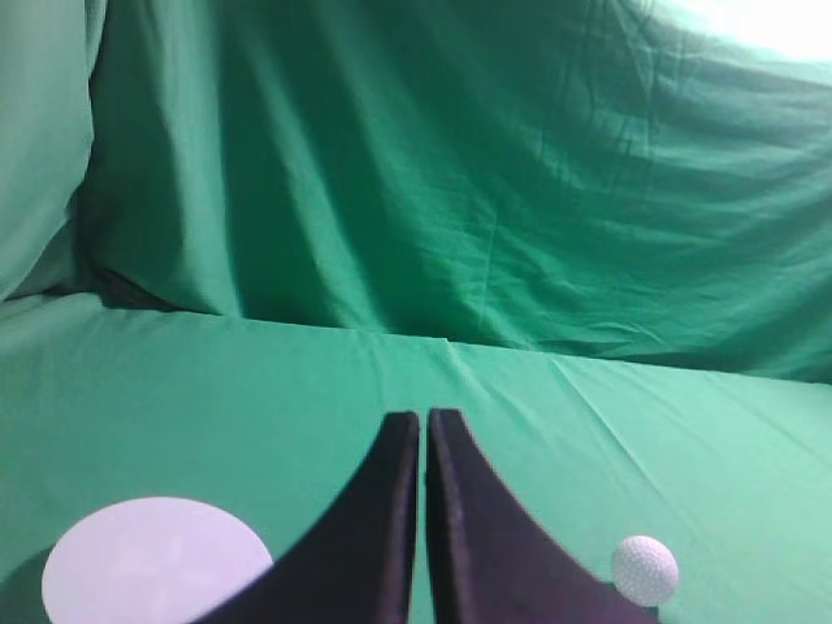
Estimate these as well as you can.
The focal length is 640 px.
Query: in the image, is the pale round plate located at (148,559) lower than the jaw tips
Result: Yes.
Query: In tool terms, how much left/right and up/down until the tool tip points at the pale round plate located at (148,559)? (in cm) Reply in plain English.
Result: About 15.0 centimeters to the left and 19.2 centimeters down.
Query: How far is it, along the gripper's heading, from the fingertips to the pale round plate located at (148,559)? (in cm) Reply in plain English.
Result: Looks like 17.5 centimeters.
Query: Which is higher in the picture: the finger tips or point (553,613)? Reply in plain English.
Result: The finger tips are higher in the picture.
